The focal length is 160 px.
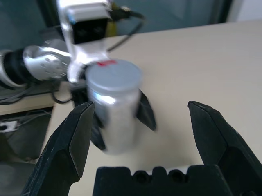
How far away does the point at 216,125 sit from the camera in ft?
0.29

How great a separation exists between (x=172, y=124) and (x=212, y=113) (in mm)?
230

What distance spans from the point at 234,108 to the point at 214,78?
111mm

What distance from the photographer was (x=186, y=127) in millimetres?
312

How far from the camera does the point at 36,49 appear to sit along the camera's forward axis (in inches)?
10.18

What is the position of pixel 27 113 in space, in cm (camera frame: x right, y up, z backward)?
(-79.6, -11.9, -125.7)

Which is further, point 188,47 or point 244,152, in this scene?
point 188,47

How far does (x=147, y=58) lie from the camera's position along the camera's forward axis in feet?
1.78

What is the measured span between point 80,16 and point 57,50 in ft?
0.35

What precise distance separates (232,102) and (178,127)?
141 millimetres

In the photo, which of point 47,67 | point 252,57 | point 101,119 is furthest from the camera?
point 252,57

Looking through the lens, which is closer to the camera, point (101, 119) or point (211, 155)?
point (211, 155)

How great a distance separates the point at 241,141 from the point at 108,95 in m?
0.11

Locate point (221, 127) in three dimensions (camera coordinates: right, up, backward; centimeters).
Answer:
(5.0, -1.6, -8.7)

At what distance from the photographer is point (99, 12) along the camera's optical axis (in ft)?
0.58

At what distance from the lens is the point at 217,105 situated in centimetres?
34.6

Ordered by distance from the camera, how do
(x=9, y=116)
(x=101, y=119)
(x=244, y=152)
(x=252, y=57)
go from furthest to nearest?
(x=9, y=116), (x=252, y=57), (x=101, y=119), (x=244, y=152)

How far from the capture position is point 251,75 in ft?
1.36

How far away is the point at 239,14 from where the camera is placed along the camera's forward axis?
150.9 centimetres

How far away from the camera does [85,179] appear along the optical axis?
10.02 inches

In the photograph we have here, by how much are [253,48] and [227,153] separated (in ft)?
2.00

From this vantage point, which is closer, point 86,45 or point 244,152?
point 244,152

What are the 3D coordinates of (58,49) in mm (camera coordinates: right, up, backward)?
(-112, 78, -257)
